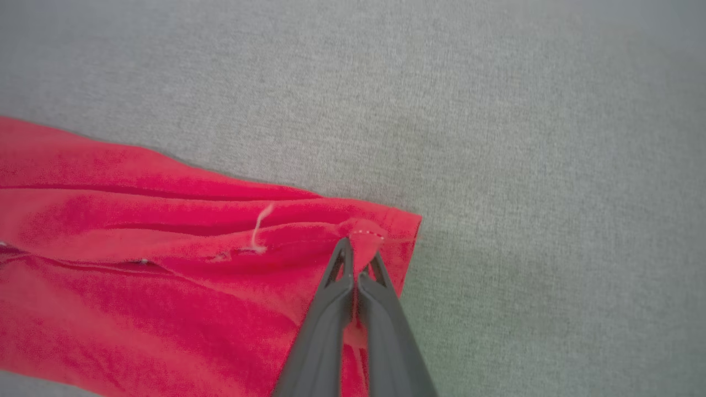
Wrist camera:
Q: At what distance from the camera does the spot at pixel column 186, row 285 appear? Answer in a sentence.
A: The spot at pixel column 186, row 285 appears at a camera distance of 14.5 centimeters.
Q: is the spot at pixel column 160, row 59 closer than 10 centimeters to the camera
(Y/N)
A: N
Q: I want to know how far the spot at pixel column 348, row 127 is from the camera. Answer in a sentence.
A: The range from the camera to the spot at pixel column 348, row 127 is 17.9 centimeters.
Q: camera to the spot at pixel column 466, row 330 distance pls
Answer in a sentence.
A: The estimated depth of the spot at pixel column 466, row 330 from the camera is 15.0 centimeters.
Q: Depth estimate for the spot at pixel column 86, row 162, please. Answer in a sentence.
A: The depth of the spot at pixel column 86, row 162 is 15.8 centimeters.
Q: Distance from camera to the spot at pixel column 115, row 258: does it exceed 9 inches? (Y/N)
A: N
